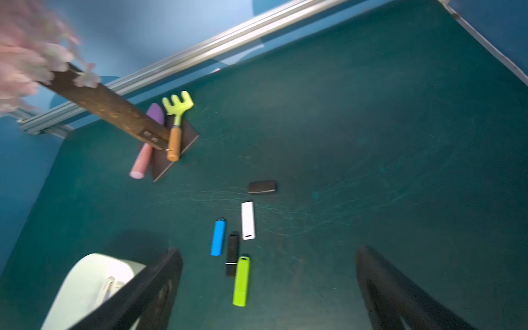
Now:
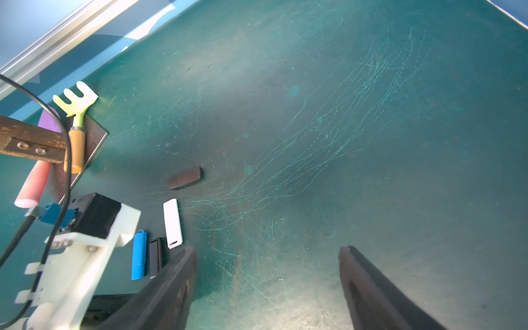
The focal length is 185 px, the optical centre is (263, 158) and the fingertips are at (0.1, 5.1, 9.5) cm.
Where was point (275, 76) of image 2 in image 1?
[347, 124]
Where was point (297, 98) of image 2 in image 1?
[364, 147]
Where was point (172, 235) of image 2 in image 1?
[247, 229]
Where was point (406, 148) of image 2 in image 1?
[457, 213]
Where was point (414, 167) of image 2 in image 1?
[463, 231]
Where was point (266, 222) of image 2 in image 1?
[326, 240]
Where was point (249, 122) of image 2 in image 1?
[320, 156]
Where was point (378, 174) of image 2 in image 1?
[429, 228]
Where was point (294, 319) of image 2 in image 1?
[342, 322]
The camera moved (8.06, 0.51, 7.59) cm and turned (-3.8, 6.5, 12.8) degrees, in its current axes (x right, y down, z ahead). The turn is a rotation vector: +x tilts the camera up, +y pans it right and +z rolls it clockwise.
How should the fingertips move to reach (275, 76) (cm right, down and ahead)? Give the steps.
In image 1: (347, 124)
Lens distortion: small
Without the rotation = (347, 124) rotated by (3.8, -6.5, -12.8) degrees = (314, 98)
Shift in x = 314 - 275 = 39 px
Pixels from centre = 314 - 263 = 51 px
Depth = (focal length * move right - pixels from centre * move ahead) / shift = (185 * 8.06 - 51 * 7.59) / 39 = (1491.1 - 387.09) / 39 = 1104.01 / 39 = 28.3 cm
Right of the camera: about 1.9 cm
Down from the camera: about -11.5 cm
From the fingertips = (right, down, depth) - fingertips = (1.9, -11.5, 28.3) - (0.1, 5.1, 9.5) = (1.8, -16.6, 18.8) cm
Would closing now pinch that exact spot? no
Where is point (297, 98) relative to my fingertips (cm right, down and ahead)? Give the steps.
In image 1: (364, 147)
Lens distortion: small
Without the rotation = (364, 147) rotated by (3.8, -6.5, -12.8) degrees = (333, 117)
Shift in x = 333 - 297 = 36 px
Pixels from centre = 333 - 263 = 70 px
Depth = (focal length * move right - pixels from centre * move ahead) / shift = (185 * 8.06 - 70 * 7.59) / 36 = (1491.1 - 531.3) / 36 = 959.8 / 36 = 26.7 cm
Right of the camera: about 4.9 cm
Down from the camera: about -8.0 cm
From the fingertips = (right, down, depth) - fingertips = (4.9, -8.0, 26.7) - (0.1, 5.1, 9.5) = (4.8, -13.1, 17.2) cm
Would closing now pinch that exact spot? no
